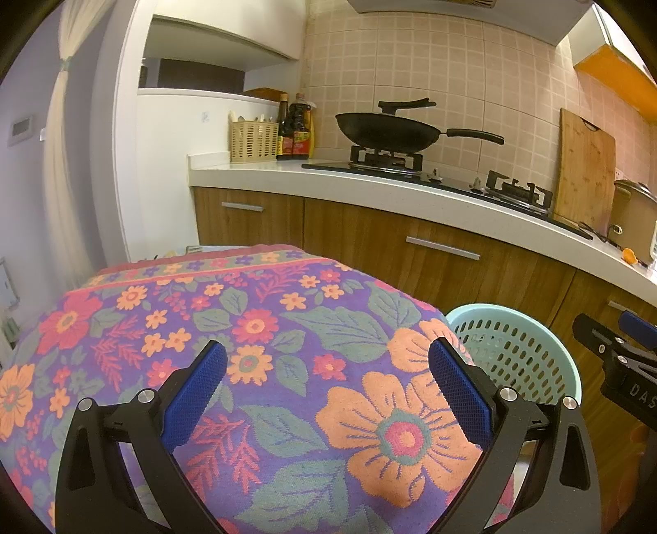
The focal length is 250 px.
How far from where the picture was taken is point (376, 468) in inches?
4.86

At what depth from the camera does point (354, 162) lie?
0.747 metres

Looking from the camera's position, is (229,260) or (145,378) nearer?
(145,378)

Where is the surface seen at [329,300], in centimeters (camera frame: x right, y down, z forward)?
(0.1, 3.3, 28.4)

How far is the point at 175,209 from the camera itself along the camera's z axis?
630 millimetres

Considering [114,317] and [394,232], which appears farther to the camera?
[394,232]

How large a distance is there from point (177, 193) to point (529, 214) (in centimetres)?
89.1

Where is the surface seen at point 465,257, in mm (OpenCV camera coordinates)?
(258, -27, 428)

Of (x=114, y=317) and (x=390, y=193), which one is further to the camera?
(x=390, y=193)

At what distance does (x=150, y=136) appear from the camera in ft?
1.532

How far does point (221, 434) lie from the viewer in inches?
5.39

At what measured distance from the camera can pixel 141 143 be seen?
45.3cm

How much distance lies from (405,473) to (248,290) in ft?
0.827

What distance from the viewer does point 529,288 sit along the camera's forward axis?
0.383 m

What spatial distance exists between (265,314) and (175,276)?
0.539 ft

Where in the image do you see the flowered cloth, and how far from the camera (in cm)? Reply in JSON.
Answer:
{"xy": [267, 336], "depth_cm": 23.0}

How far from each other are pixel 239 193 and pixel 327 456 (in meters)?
0.604

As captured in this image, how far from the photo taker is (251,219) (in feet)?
2.013
